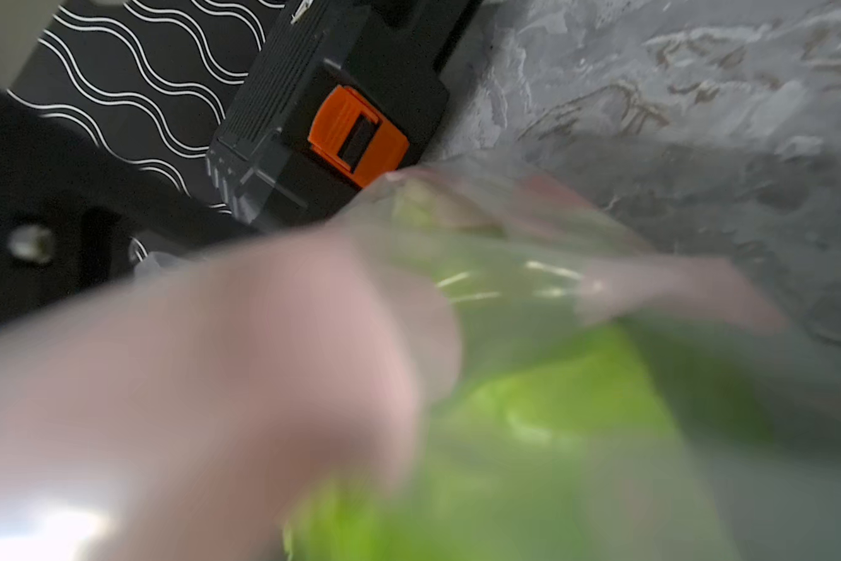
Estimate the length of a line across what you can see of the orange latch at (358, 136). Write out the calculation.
Physical span: about 3.6 cm
Endpoints: (333, 166), (379, 112)
Span in the image = sqrt((379 - 333)^2 + (166 - 112)^2) = 71 px
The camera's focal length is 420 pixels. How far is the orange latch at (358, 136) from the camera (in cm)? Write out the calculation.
Depth = focal length * physical span / span in the image = 420 * 3.6 / 71 = 21.3 cm
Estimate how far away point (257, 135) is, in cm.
23.9
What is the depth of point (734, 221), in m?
0.115
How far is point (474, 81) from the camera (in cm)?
24.3
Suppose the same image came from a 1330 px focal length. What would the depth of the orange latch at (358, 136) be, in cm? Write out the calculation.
Depth = focal length * physical span / span in the image = 1330 * 3.6 / 71 = 67.4 cm
